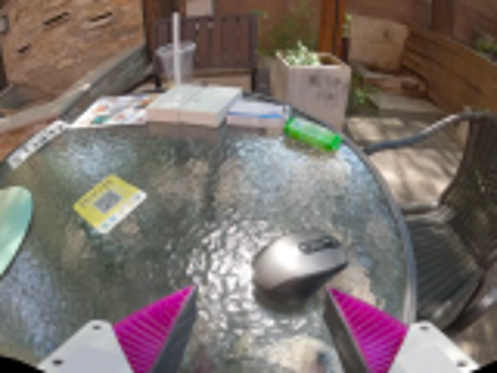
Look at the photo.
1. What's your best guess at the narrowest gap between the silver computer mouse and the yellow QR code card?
18.1 centimeters
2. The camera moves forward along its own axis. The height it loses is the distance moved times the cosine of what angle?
48°
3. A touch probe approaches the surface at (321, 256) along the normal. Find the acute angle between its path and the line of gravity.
16°
